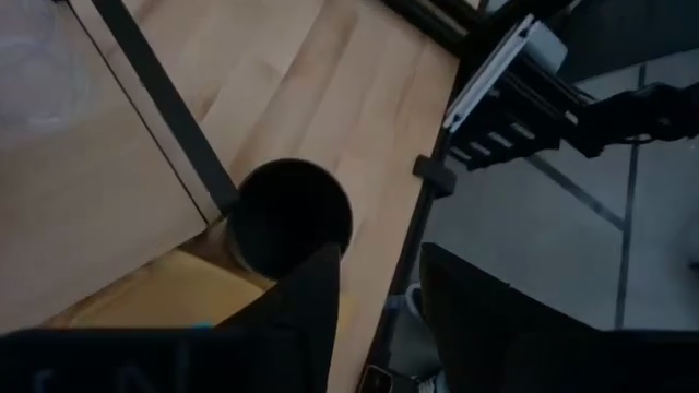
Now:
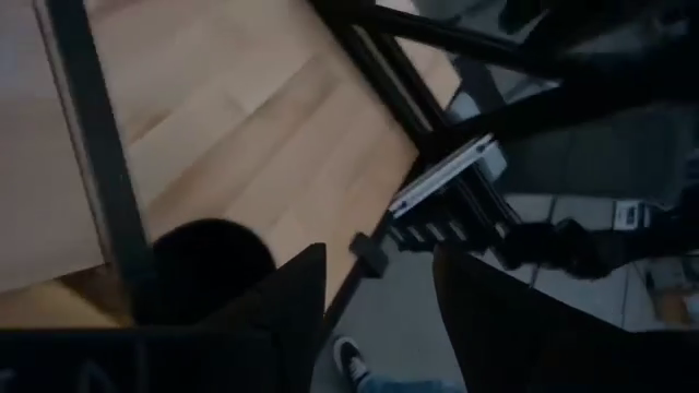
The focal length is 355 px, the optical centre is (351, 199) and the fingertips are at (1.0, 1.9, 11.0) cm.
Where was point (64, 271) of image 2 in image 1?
[178, 241]
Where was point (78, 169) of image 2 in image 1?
[162, 155]
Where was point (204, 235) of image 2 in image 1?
[279, 172]
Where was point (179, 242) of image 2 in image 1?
[258, 184]
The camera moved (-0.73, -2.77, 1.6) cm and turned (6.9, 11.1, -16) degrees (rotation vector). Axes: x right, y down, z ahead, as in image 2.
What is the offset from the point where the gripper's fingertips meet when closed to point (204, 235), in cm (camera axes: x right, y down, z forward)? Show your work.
In image 1: (279, 172)
Lens distortion: small
Corrected for the turn = (279, 172) rotated by (-6.9, -11.1, 16) degrees = (210, 184)
Shift in y = 184 − 235 = -51 px
Pixels from centre = 184 − 199 = -15 px
Depth = (focal length × move down − pixels from centre × move ahead) ÷ shift = (355 × (-2.77) − (-15) × 1.6) ÷ (-51) = (-983.35 − (-24)) ÷ (-51) = -959.35 ÷ (-51) = 18.8 cm
Right of the camera = (x − centre x) × depth ÷ focal length = (204 − 351) × 18.8 ÷ 355 = -7.8 cm
Down from the camera = (y − centre y) × depth ÷ focal length = (235 − 199) × 18.8 ÷ 355 = 1.9 cm
Offset = (right, down, depth) − fingertips = (-7.8, 1.9, 18.8) − (1.0, 1.9, 11.0) = (-8.8, 0.0, 7.8) cm
Would closing now pinch that exact spot? no
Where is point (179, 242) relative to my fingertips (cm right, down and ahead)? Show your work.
In image 1: (258, 184)
Lens distortion: small
Corrected for the turn = (258, 184) rotated by (-6.9, -11.1, 16) degrees = (183, 190)
Shift in y = 190 − 242 = -52 px
Pixels from centre = 190 − 199 = -9 px
Depth = (focal length × move down − pixels from centre × move ahead) ÷ shift = (355 × (-2.77) − (-9) × 1.6) ÷ (-52) = (-983.35 − (-14.4)) ÷ (-52) = -968.95 ÷ (-52) = 18.6 cm
Right of the camera = (x − centre x) × depth ÷ focal length = (179 − 351) × 18.6 ÷ 355 = -9.0 cm
Down from the camera = (y − centre y) × depth ÷ focal length = (242 − 199) × 18.6 ÷ 355 = 2.3 cm
Offset = (right, down, depth) − fingertips = (-9.0, 2.3, 18.6) − (1.0, 1.9, 11.0) = (-10.0, 0.4, 7.6) cm
Would closing now pinch that exact spot? no
